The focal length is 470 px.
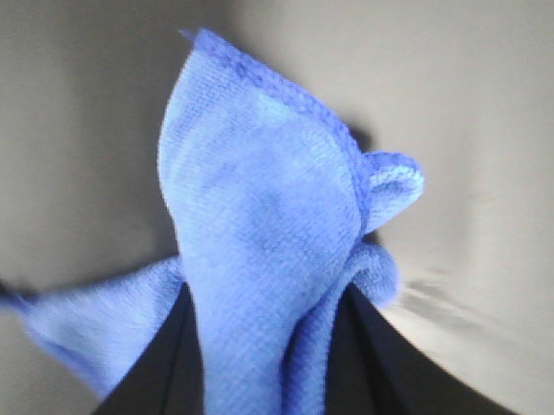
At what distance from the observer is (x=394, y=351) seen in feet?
0.279

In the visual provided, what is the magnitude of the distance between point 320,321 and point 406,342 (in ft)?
0.062

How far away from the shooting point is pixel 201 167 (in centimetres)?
11.9

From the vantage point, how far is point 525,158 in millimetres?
163

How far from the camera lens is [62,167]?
0.162 meters

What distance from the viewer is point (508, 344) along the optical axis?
0.587ft

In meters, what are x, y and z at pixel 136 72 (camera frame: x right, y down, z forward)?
(-0.047, -0.045, 0.155)

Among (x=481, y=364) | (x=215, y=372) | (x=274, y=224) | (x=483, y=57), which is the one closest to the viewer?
(x=215, y=372)

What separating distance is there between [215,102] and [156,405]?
0.081m

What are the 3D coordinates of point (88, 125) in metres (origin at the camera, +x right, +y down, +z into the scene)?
(-0.064, -0.028, 0.158)

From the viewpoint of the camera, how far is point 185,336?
0.093 m

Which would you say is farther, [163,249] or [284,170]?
[163,249]

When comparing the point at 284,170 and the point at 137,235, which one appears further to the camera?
the point at 137,235

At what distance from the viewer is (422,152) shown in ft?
0.531

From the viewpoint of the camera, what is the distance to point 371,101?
158 mm

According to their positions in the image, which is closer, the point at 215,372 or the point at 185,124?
the point at 215,372

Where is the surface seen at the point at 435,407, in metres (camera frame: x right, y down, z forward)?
(0.023, 0.029, 0.070)

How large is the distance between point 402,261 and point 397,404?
104 millimetres

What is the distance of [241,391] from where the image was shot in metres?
0.089

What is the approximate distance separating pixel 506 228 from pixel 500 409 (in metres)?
0.113

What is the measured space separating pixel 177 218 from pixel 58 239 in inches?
2.88

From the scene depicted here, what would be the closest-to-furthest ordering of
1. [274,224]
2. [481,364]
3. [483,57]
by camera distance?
1. [274,224]
2. [483,57]
3. [481,364]

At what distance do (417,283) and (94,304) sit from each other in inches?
4.50
